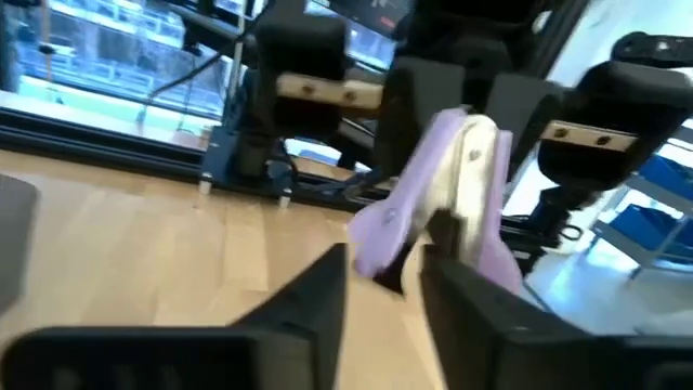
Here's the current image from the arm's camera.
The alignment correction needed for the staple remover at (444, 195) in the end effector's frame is 19 millimetres to the right and 20 millimetres up.
